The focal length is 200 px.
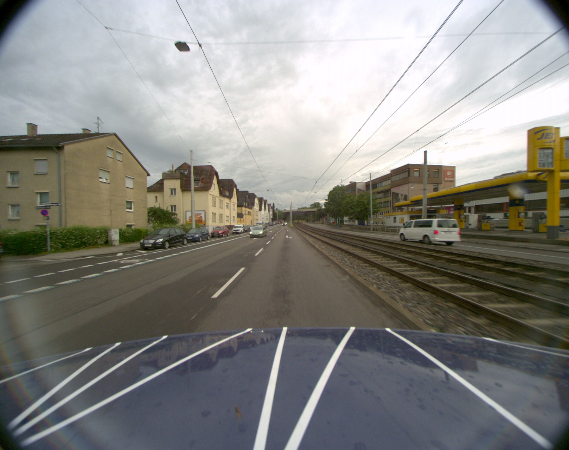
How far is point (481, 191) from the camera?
70.1 ft

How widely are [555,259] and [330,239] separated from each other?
1409 cm

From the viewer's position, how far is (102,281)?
657cm

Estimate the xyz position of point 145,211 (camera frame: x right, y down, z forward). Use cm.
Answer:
(-1758, -199, 2511)

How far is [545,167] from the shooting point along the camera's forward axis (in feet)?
46.1

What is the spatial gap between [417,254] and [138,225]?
27976mm

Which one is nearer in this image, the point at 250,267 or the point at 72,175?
the point at 250,267

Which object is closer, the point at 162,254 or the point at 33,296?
the point at 33,296

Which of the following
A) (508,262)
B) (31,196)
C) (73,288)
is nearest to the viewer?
(73,288)

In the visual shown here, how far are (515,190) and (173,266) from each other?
32.5 meters

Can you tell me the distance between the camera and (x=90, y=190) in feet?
60.3

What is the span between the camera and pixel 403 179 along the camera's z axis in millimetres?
53453

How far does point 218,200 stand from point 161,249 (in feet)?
94.8

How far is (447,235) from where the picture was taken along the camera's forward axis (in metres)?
13.1

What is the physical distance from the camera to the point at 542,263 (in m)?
8.32

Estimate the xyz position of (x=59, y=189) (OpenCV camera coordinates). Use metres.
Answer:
(-18.54, -3.12, 16.37)

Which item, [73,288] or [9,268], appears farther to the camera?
[9,268]

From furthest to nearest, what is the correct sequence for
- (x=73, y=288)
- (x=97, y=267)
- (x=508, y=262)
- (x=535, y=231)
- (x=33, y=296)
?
1. (x=535, y=231)
2. (x=97, y=267)
3. (x=508, y=262)
4. (x=73, y=288)
5. (x=33, y=296)

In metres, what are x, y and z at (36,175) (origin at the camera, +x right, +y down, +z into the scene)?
(-20.59, -4.25, 16.52)

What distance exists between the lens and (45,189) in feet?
54.2

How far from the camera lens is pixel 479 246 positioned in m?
15.2

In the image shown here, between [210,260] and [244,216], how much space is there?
2166 inches

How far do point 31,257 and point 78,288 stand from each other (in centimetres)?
1138
